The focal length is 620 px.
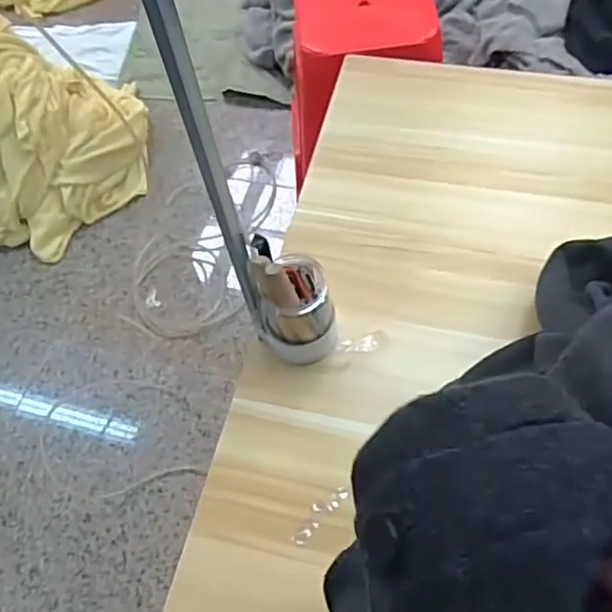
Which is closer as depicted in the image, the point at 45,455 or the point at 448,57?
the point at 45,455

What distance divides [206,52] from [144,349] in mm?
1153

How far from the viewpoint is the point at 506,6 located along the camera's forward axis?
1.824 metres

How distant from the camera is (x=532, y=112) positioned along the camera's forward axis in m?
0.882

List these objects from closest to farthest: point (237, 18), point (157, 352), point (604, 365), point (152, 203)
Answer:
point (604, 365) → point (157, 352) → point (152, 203) → point (237, 18)

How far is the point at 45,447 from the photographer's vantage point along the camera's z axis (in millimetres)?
1447

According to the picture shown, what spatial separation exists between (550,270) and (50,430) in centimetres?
121.5

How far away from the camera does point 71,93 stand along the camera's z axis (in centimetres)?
176.6

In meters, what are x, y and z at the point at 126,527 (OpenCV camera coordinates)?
(-0.393, 0.486, 1.342)

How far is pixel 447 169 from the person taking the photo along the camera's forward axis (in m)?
0.885

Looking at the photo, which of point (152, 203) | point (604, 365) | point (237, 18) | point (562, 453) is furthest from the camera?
point (237, 18)

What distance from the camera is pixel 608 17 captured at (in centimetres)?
164.0

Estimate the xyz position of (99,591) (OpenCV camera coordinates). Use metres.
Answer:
(-0.434, 0.599, 1.282)

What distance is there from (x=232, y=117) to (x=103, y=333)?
79.3 centimetres

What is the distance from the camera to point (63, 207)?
5.688ft

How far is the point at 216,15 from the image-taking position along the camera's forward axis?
2215 millimetres

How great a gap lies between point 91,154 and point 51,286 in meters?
0.386

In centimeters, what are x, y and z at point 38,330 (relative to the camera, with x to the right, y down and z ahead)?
(-69.9, 6.4, 163.4)

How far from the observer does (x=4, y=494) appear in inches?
55.29

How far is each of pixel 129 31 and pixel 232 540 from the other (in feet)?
6.481

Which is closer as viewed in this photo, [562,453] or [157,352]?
[562,453]

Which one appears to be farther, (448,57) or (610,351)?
(448,57)

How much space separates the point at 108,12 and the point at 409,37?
1396 mm
